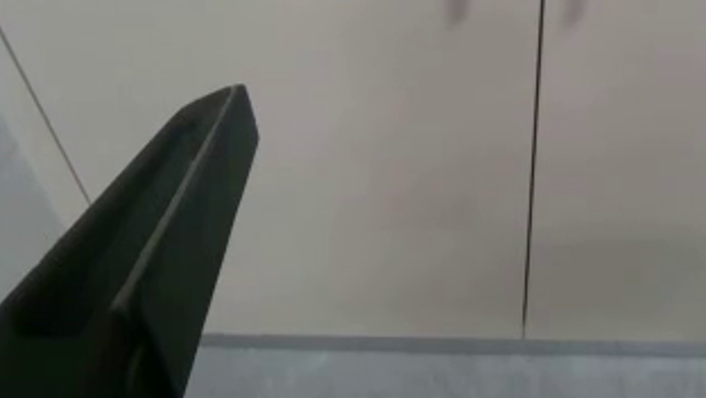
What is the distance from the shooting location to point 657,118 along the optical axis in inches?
20.14

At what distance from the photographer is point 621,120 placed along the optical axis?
518mm

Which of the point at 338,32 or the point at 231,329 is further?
the point at 231,329

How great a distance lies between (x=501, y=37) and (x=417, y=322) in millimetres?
353

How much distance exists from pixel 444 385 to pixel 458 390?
0.016 meters

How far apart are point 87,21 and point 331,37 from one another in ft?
0.526

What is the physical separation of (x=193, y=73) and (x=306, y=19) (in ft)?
0.316

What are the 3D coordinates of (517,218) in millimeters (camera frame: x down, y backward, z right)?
(16, -614, 138)

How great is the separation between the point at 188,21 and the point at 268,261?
0.259 meters

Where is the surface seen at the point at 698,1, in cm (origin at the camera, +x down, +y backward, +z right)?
(-12.5, -43.4, 21.7)

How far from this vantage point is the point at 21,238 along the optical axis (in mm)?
622

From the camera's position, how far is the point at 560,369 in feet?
2.713

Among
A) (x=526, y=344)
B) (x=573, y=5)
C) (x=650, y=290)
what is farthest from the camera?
(x=526, y=344)

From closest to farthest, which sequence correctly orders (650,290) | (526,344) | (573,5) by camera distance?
(573,5) < (650,290) < (526,344)

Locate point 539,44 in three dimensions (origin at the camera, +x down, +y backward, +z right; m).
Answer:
(-0.104, -0.480, 0.124)

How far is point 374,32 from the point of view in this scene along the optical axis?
1.605 feet

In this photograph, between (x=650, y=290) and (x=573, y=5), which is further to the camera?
(x=650, y=290)

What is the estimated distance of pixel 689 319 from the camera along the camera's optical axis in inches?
27.48

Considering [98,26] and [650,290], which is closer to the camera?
[98,26]

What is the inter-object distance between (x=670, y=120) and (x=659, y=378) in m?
0.403

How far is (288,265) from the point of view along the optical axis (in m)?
0.696

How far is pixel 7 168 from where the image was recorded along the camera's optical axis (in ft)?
1.972

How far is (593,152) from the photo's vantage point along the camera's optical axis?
546 mm
